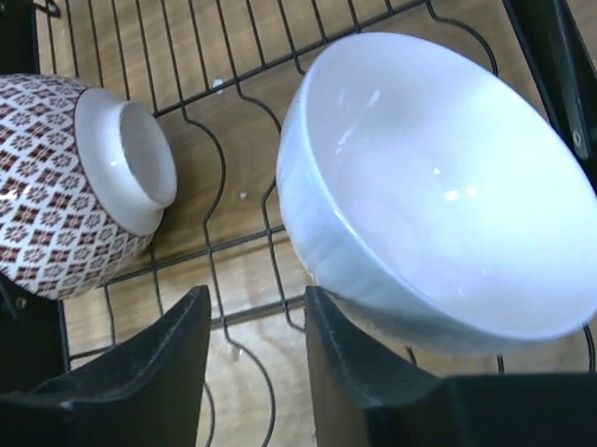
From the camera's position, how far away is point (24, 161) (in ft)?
0.60

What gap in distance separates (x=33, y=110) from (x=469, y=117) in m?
0.17

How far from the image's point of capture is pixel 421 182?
0.17m

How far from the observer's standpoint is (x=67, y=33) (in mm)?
340

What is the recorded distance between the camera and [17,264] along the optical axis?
19.0 cm

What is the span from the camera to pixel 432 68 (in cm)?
16.4

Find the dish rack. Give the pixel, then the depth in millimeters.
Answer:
(533, 20), 204 millimeters

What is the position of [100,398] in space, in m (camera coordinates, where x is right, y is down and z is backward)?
(-0.028, 0.025, -0.063)

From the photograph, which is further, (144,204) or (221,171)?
(221,171)

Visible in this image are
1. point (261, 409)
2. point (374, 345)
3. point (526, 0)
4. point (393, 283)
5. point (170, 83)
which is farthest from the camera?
point (170, 83)

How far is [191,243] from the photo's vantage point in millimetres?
277

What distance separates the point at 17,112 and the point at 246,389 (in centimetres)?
17.6

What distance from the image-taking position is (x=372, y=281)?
0.401 ft

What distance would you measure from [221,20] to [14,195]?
0.18 metres

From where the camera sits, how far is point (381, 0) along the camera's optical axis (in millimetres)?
265

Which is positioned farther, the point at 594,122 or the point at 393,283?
the point at 594,122

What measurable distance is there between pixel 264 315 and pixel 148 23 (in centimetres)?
21.5

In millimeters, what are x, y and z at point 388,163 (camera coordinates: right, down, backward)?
(33, -22, -173)
